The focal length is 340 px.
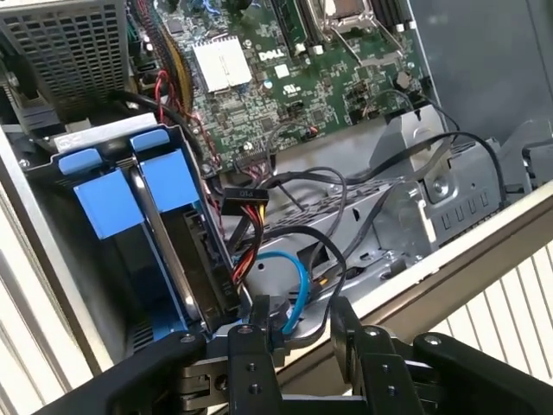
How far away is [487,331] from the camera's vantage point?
19.16 inches

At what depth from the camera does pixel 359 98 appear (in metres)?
0.373

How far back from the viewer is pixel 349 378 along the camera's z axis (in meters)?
0.121

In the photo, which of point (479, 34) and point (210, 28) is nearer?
point (210, 28)

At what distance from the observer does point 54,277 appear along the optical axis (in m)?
0.137

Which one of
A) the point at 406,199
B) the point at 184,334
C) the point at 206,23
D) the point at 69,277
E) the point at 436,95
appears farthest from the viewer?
the point at 436,95

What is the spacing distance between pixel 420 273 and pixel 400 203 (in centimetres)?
5.3

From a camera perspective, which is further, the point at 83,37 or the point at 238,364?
the point at 83,37

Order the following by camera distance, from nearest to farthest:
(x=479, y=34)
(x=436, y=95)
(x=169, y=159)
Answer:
(x=169, y=159) → (x=479, y=34) → (x=436, y=95)

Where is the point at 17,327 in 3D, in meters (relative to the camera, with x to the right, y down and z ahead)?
(-0.214, 0.096, 0.279)

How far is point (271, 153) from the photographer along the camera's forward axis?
1.101 feet

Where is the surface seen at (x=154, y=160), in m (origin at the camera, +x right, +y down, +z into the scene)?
(-0.059, -0.025, 0.164)

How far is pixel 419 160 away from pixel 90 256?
0.271m

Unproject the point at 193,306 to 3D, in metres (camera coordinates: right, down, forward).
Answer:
(-0.044, 0.050, 0.179)

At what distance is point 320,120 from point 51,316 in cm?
31.0

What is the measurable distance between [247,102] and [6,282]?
0.258 meters

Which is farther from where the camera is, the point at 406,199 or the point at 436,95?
the point at 436,95

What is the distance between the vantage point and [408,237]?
0.245m

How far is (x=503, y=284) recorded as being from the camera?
1.649 feet

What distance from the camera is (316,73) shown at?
358mm

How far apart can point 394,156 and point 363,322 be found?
0.169 meters

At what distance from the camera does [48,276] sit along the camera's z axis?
0.448ft

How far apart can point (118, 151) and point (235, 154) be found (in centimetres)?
16.5
